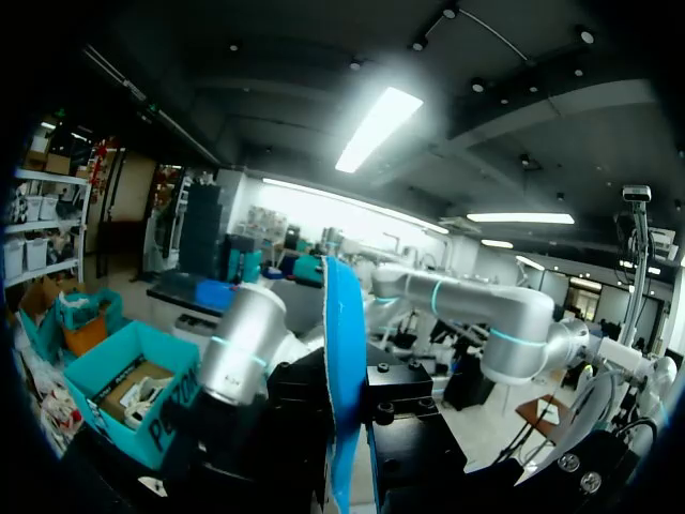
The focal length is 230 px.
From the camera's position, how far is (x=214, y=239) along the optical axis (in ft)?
4.86

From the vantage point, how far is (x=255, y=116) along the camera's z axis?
2.90m

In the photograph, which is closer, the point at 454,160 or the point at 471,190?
the point at 454,160

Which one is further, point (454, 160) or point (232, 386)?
point (454, 160)

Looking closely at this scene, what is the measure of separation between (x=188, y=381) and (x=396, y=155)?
3.66m

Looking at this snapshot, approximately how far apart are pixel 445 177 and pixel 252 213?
161.57 inches

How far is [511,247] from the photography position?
511.8 cm

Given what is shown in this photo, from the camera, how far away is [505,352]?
32.2cm

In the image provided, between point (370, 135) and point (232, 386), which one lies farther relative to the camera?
point (370, 135)

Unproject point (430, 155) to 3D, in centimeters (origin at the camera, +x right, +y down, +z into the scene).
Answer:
(116.8, -153.9, 283.4)

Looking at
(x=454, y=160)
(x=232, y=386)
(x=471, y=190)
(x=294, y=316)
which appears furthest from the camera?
(x=471, y=190)

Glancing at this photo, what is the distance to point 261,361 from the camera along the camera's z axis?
30.1cm

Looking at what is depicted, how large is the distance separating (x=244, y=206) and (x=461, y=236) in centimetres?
533.4

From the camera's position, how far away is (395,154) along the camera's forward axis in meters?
3.25

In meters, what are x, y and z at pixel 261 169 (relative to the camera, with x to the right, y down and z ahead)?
(-1.982, -2.124, 4.559)

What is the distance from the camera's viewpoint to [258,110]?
8.945ft

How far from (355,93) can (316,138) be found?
153.4cm

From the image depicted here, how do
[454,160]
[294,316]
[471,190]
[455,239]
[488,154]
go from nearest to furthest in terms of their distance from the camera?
[294,316] → [488,154] → [454,160] → [471,190] → [455,239]

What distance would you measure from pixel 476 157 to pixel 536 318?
2872 mm

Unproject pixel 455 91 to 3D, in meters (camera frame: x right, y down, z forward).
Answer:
(1.085, -1.755, 1.623)

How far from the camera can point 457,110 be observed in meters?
1.88

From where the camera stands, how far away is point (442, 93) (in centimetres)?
172.2

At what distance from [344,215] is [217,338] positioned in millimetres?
4954
